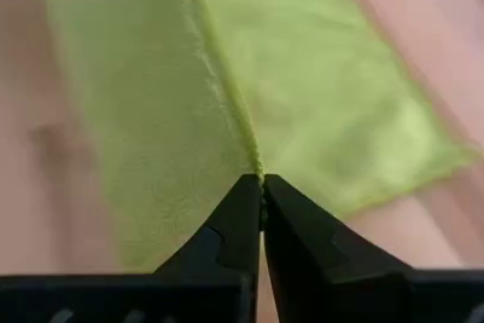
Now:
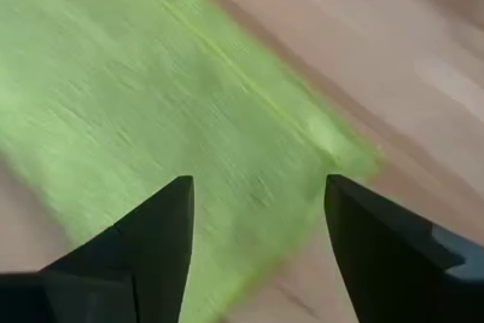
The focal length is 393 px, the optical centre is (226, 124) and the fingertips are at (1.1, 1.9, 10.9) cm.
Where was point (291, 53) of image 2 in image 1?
[401, 45]
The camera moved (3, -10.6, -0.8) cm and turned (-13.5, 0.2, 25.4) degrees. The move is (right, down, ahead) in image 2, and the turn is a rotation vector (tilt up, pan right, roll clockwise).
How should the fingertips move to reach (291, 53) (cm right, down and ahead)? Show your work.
Match in image 1: (401, 45)
Lens distortion: small
Corrected for the turn = (401, 45) rotated by (13.5, -0.2, -25.4) degrees = (340, -132)
Disparity in y = -132 - 53 = -185 px
Pixels from centre = -132 - 124 = -256 px
Depth = (focal length * move down - pixels from centre * move ahead) / disparity = (393 * (-10.6) - (-256) * (-0.8)) / (-185) = (-4165.8 - 204.8) / (-185) = -4370.6 / (-185) = 23.6 cm
Right of the camera = (x - centre x) * depth / focal length = (291 - 226) * 23.6 / 393 = 3.9 cm
Down from the camera = (y - centre y) * depth / focal length = (53 - 124) * 23.6 / 393 = -4.3 cm
From the fingertips = (right, down, depth) - fingertips = (3.9, -4.3, 23.6) - (1.1, 1.9, 10.9) = (2.8, -6.2, 12.7) cm
Between the fingers? no
